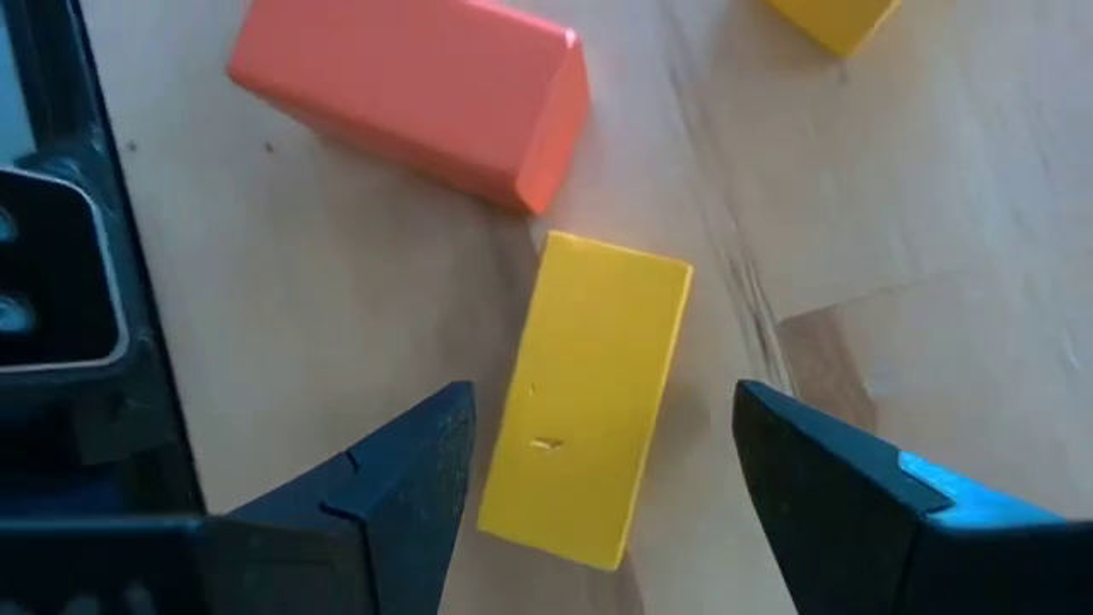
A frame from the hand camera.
**The yellow block seen at 608,298 — how long is it?**
around 5.8 cm

**I'd like to know the width of the yellow block seen at 608,298.**
around 2.8 cm

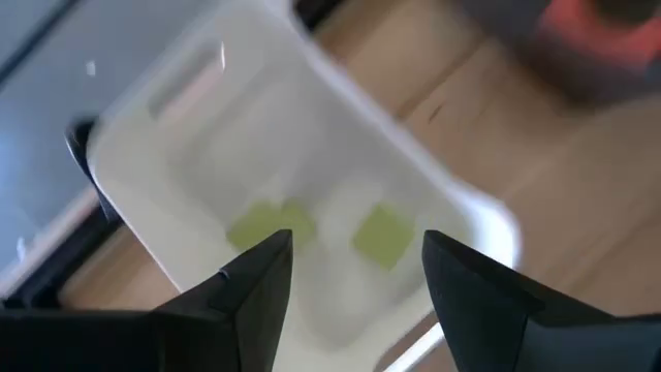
**I'd like to know the width of the green cube seen at 384,234.**
around 3.3 cm

